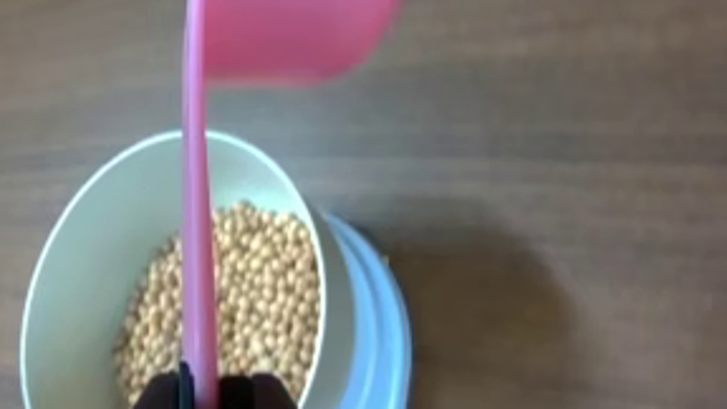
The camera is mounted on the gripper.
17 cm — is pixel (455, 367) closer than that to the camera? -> No.
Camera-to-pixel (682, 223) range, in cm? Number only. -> 36.6
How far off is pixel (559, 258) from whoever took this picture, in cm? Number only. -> 38.5
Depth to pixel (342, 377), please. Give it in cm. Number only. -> 34.9
